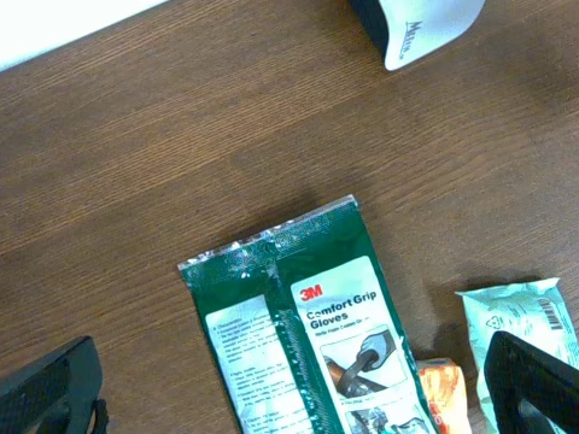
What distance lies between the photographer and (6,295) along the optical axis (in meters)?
0.306

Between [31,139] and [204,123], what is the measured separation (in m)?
0.143

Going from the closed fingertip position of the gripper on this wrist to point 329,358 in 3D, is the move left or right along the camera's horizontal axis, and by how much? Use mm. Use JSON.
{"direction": "right", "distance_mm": 27}

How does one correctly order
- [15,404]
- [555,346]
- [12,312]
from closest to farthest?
[15,404] → [555,346] → [12,312]

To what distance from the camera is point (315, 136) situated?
32.1 cm

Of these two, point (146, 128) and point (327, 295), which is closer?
point (327, 295)

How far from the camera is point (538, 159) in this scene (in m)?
0.315

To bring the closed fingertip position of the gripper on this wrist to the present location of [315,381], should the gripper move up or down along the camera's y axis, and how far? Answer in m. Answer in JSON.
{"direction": "down", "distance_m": 0.080}

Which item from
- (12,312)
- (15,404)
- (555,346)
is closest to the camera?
(15,404)

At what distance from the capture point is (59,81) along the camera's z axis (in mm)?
331

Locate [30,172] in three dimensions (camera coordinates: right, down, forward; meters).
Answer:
(-0.211, -0.036, 0.320)

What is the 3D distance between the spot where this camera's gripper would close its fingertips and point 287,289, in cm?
18.5

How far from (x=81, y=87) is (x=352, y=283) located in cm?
27.5

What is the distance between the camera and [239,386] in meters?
0.281

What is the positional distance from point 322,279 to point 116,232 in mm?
168

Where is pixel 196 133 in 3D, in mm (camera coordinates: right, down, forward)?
(-77, -69, 323)

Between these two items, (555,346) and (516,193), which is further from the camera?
(516,193)

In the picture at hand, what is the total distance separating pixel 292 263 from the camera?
281 millimetres

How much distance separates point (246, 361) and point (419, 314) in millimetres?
135

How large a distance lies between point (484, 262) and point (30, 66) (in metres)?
0.408

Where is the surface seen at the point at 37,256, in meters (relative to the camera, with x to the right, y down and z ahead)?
(-0.199, 0.031, 0.310)

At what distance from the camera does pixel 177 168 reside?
0.319m

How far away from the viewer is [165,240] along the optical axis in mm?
311

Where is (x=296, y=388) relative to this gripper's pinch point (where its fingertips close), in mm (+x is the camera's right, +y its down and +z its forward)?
(4, 86, 176)

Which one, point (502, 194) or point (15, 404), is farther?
point (502, 194)

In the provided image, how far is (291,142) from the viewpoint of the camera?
32.0 cm

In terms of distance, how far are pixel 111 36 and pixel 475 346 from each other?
383mm
